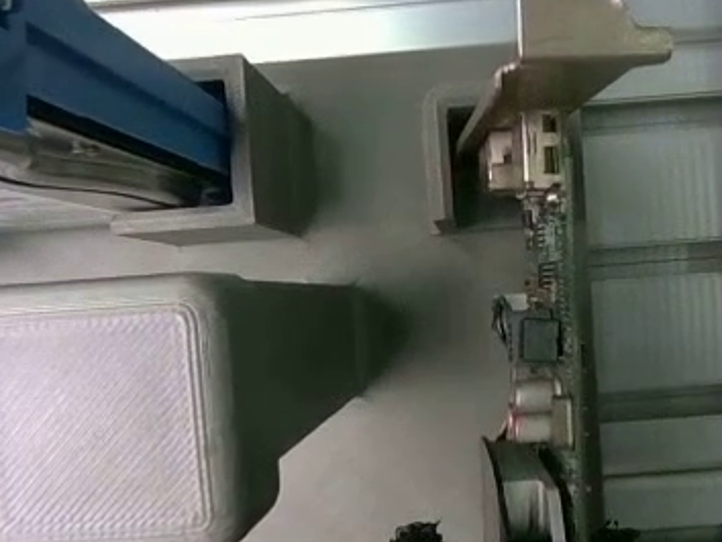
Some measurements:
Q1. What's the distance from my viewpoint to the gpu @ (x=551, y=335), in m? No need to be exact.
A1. About 0.14 m

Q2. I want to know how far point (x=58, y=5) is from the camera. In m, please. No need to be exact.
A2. About 0.12 m

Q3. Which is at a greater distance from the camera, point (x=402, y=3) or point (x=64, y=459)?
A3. Point (x=402, y=3)

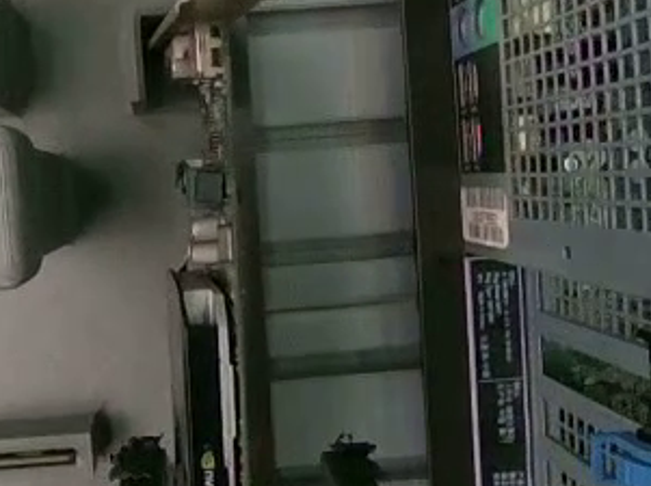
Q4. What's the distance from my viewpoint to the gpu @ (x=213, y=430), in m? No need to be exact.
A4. About 0.21 m

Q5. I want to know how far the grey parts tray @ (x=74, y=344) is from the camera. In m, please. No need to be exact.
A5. About 0.28 m

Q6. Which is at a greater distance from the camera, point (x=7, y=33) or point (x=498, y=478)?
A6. Point (x=498, y=478)

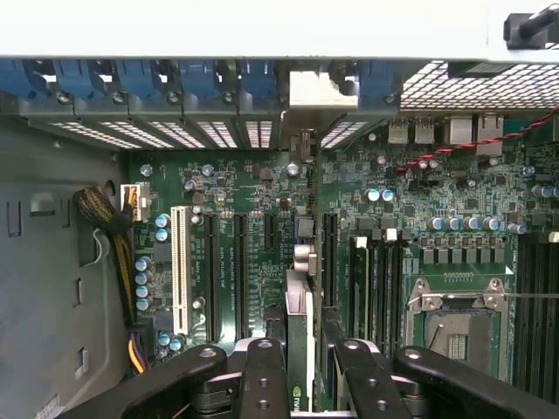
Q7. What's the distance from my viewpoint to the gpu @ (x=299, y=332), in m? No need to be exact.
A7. About 0.13 m

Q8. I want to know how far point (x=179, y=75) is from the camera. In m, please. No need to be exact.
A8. About 0.12 m

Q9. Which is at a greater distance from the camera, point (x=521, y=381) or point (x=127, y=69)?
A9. Point (x=521, y=381)

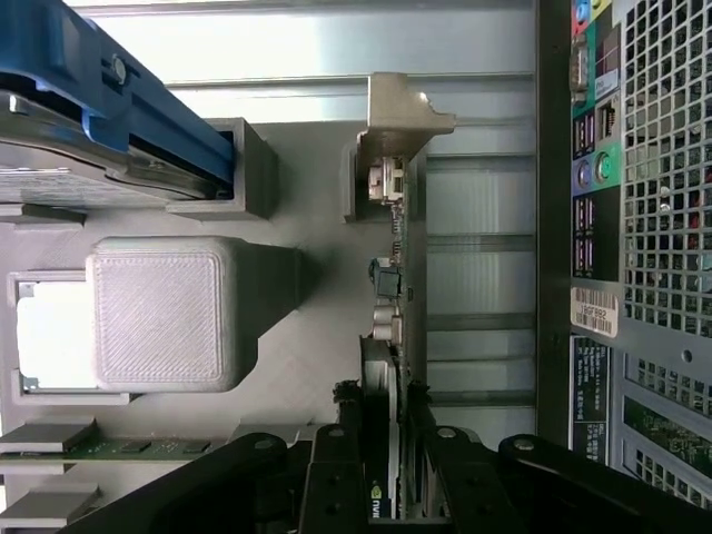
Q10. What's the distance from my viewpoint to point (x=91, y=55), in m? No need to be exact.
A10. About 0.08 m

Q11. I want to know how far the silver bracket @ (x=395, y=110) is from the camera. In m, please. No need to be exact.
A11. About 0.11 m

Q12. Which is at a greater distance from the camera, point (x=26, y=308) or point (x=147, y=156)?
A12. Point (x=26, y=308)

